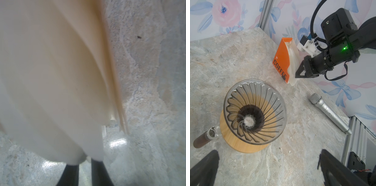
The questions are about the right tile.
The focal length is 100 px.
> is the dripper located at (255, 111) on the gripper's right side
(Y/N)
N
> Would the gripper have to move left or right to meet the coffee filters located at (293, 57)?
right
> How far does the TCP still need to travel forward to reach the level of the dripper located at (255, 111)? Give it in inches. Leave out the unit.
5.3
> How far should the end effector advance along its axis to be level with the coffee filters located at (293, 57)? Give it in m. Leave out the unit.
0.383
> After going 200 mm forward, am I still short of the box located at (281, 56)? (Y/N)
Y
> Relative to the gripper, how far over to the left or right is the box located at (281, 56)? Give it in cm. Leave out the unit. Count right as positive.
+5.8
